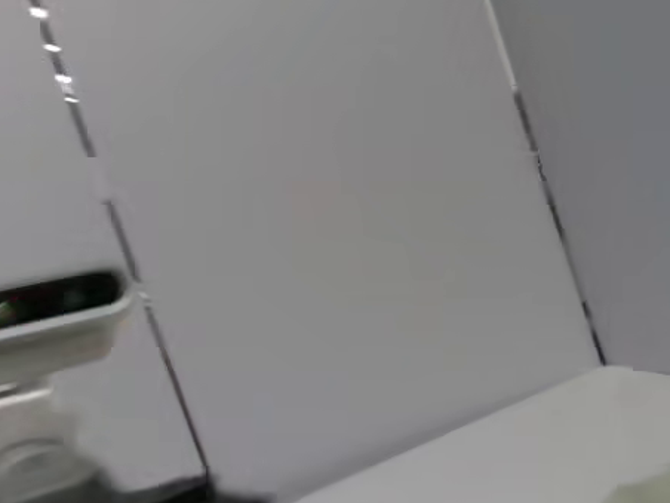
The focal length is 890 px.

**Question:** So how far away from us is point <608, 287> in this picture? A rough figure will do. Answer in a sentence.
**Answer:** Point <608, 287> sits about 84 cm away.

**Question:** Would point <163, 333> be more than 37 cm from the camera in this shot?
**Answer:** yes

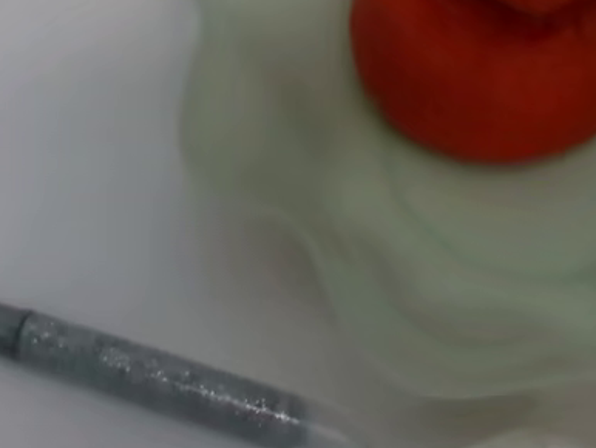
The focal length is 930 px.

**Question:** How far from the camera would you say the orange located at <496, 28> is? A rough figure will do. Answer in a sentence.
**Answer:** That's 26 cm.

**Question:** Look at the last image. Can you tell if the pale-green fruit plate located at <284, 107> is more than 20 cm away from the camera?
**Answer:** yes

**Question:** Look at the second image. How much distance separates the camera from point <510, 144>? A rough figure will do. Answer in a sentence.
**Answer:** Point <510, 144> sits about 27 cm away.

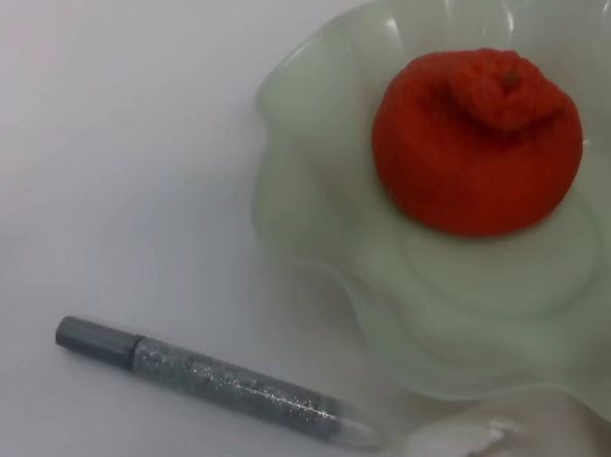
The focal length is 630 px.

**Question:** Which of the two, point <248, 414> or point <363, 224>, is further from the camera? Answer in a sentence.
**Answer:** The more distant is point <363, 224>.

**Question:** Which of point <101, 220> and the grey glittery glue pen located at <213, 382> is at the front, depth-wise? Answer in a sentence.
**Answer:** The closer one is the grey glittery glue pen located at <213, 382>.

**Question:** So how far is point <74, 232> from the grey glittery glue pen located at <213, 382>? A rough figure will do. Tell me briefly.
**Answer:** Approximately 10 cm.

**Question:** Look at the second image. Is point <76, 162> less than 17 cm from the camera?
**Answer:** no

